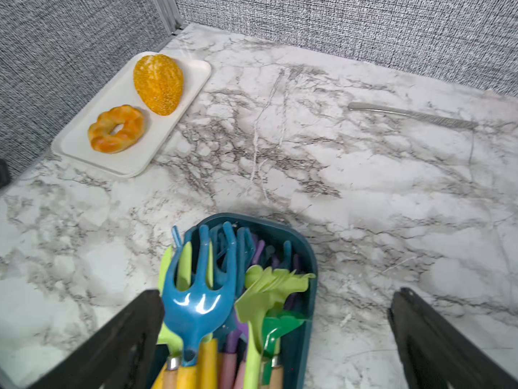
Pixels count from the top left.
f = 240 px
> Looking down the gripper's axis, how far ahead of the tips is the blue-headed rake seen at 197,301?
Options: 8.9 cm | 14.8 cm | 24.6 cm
8.9 cm
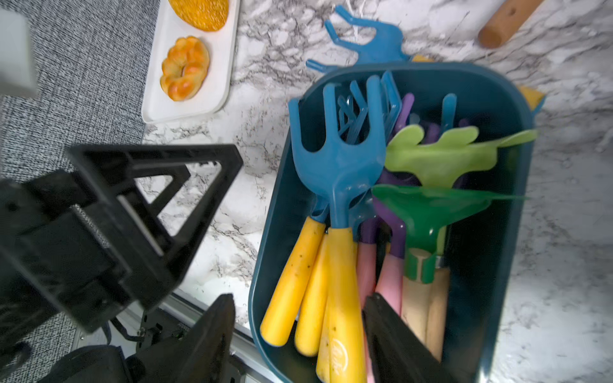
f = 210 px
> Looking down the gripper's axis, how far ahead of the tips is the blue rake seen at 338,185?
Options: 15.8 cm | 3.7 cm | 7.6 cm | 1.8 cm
7.6 cm
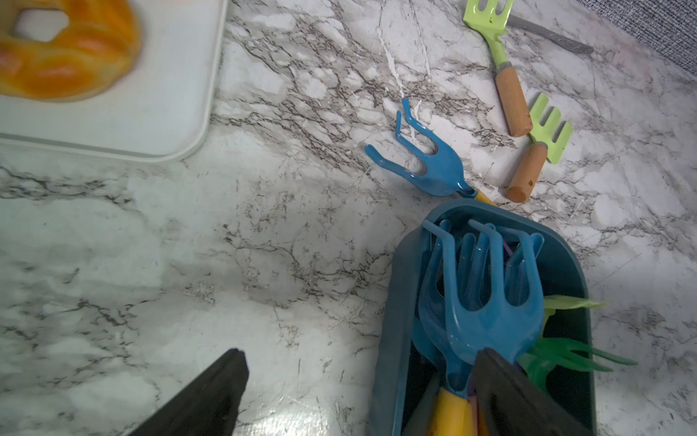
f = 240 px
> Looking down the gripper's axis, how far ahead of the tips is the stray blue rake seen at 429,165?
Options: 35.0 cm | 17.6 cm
17.6 cm
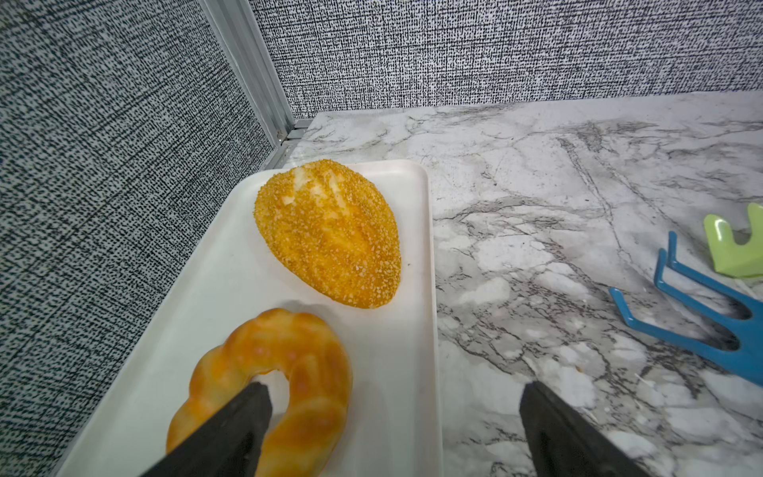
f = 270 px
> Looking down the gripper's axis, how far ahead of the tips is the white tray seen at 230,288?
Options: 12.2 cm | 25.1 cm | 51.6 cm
12.2 cm
